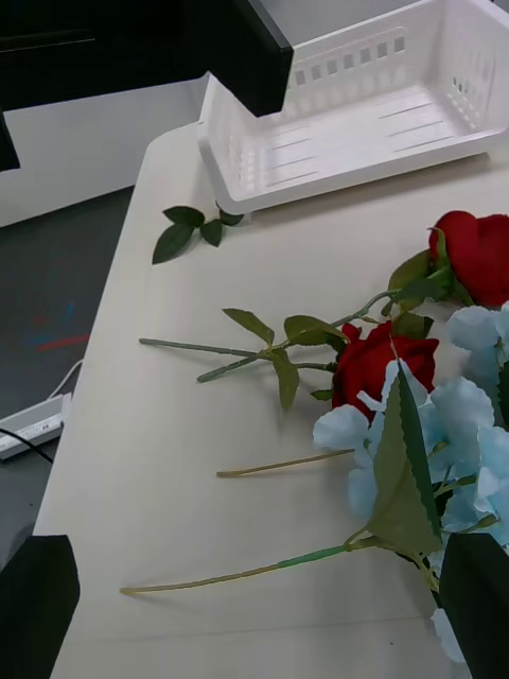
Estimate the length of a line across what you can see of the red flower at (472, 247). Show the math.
Actual size ~ 6.9 cm
Endpoints: (472, 215), (472, 297)
Apparent size = 297 - 215 = 82 px
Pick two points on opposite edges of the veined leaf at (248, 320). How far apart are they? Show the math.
Actual size ~ 4.7 cm
Endpoints: (231, 308), (273, 338)
Apparent size = sqrt((273 - 231)**2 + (338 - 308)**2) = 52 px
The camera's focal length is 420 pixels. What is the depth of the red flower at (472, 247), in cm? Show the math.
Distance = focal length * actual size / apparent size = 420 * 6.9 / 82 = 35.3 cm
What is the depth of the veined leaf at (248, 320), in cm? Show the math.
Distance = focal length * actual size / apparent size = 420 * 4.7 / 52 = 38.0 cm
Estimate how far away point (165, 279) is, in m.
0.540
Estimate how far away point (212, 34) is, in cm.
13.2
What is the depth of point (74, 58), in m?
0.137
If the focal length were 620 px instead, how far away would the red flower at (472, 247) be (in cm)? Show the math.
Distance = focal length * actual size / apparent size = 620 * 6.9 / 82 = 52.2 cm
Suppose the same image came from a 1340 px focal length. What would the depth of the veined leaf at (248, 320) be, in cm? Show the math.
Distance = focal length * actual size / apparent size = 1340 * 4.7 / 52 = 121.1 cm
